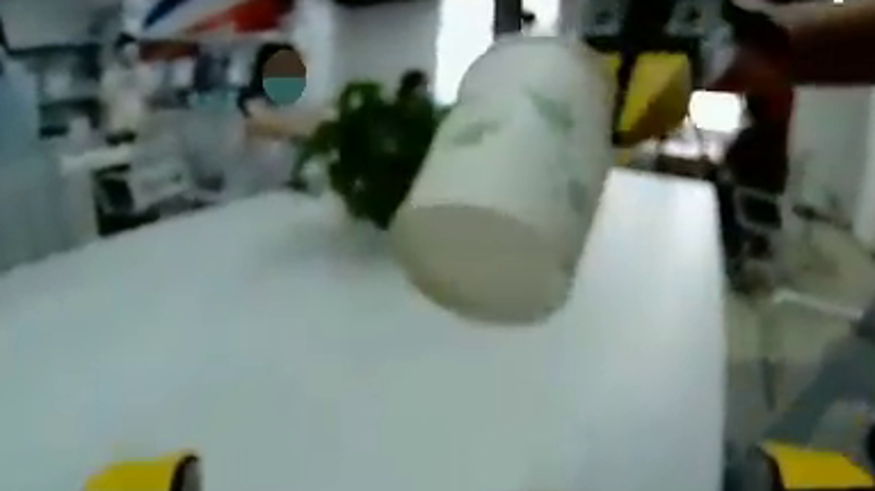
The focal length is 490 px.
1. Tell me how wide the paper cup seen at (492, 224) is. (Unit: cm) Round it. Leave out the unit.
5
